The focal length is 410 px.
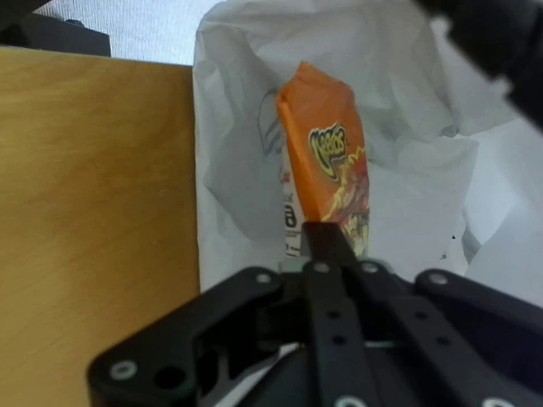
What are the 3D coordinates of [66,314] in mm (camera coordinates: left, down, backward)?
(95, 51, -187)

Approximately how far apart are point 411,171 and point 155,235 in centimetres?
26.6

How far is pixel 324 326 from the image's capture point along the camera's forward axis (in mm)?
93

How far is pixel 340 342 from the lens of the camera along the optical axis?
88mm

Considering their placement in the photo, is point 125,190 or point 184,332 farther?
point 125,190

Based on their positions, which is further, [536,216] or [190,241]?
[536,216]

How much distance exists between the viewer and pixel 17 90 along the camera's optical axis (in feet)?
0.553

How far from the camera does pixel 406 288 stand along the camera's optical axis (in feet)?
0.414

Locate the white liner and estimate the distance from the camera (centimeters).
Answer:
[241, 192], 27.2 centimeters

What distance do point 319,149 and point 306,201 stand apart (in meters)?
0.023

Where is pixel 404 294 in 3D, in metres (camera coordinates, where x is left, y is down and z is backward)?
(-0.035, 0.024, -0.112)

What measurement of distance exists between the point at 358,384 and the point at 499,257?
1.039ft

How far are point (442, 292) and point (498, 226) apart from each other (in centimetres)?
33.2

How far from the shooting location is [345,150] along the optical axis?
0.190 metres

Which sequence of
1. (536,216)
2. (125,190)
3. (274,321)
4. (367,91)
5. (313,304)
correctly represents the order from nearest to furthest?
(313,304) < (274,321) < (125,190) < (367,91) < (536,216)

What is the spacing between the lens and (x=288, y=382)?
0.278 feet

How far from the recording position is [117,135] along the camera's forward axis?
20.8 centimetres

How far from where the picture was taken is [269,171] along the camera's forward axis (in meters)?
0.302
